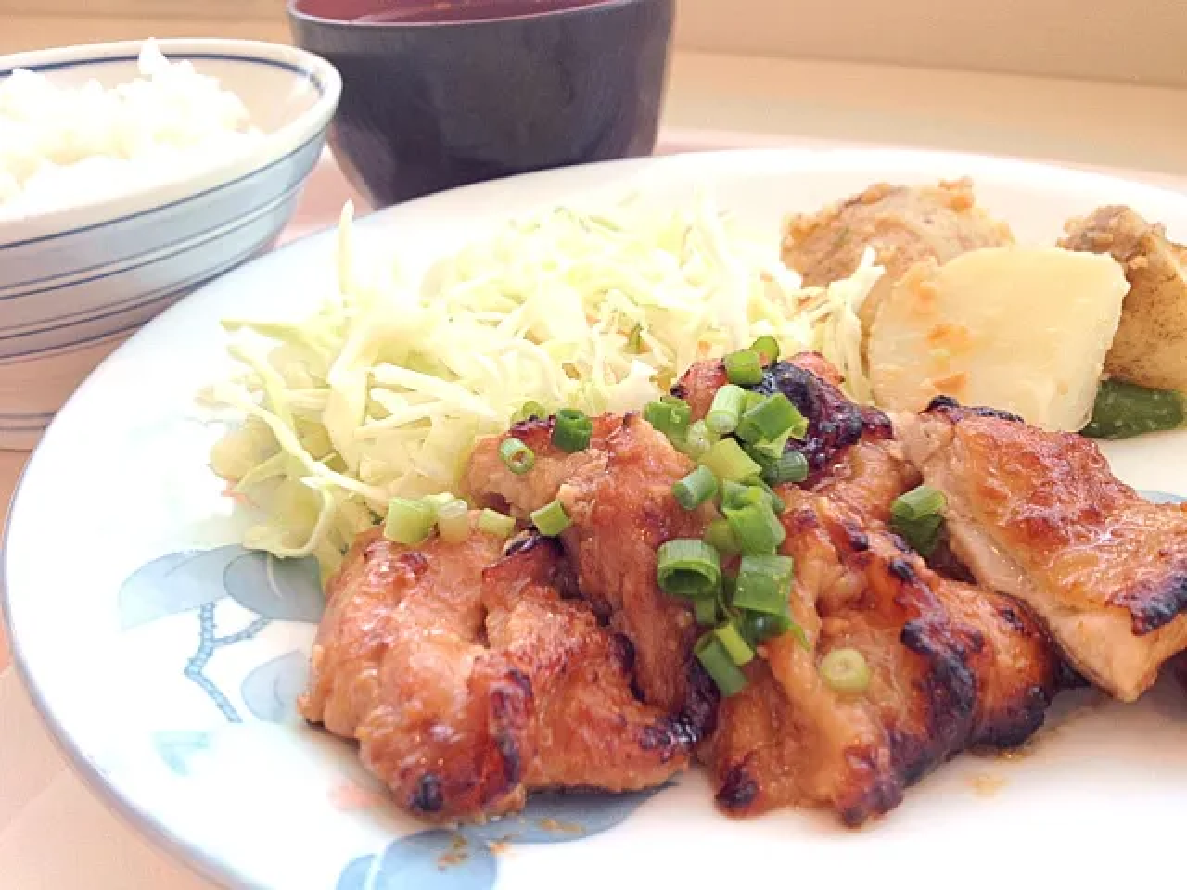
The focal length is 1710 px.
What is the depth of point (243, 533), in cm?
29.0
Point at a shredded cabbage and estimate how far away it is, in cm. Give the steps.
Position in the image: (496, 356)
Edges: (212, 451), (868, 256)
Apparent size = √((868 − 212)² + (451 − 256)²) = 684 px
Physical size ≈ 13.0 cm
Distance from the camera = focal length × physical size / apparent size = 1710 × 13.0 / 684 = 32.5 cm
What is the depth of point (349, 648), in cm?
24.2
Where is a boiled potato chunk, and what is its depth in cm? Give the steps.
Position in the image: (1000, 332)
Edges: (870, 349), (1119, 317)
Apparent size = √((1119 − 870)² + (349 − 317)²) = 251 px
Physical size ≈ 4.6 cm
Distance from the camera = focal length × physical size / apparent size = 1710 × 4.6 / 251 = 31.3 cm
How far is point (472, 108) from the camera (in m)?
0.407
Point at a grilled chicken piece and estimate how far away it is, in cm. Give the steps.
Position in the image: (876, 614)
Edges: (820, 358), (894, 803)
Apparent size = √((894 − 820)² + (803 − 358)²) = 451 px
Physical size ≈ 6.4 cm
Distance from the camera = focal length × physical size / apparent size = 1710 × 6.4 / 451 = 24.3 cm
